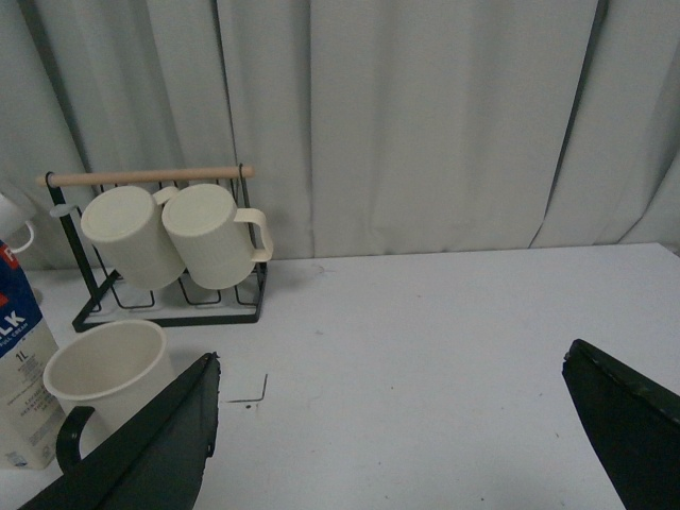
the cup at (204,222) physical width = 0.094 metres
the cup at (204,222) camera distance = 0.422 metres
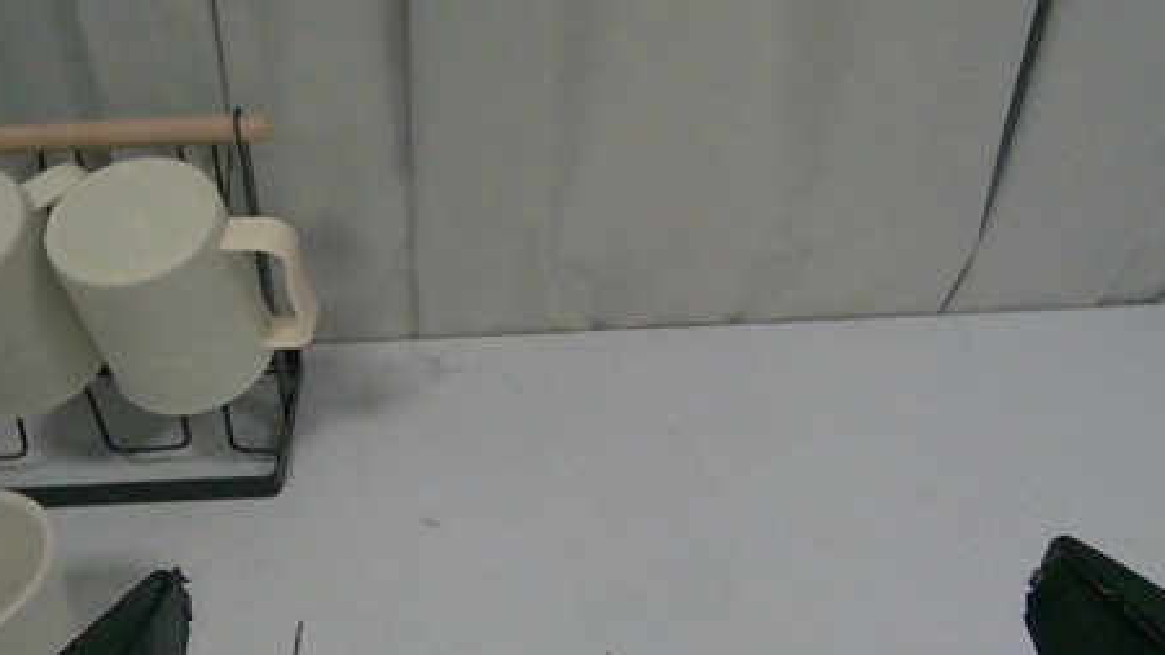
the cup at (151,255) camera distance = 0.420 metres
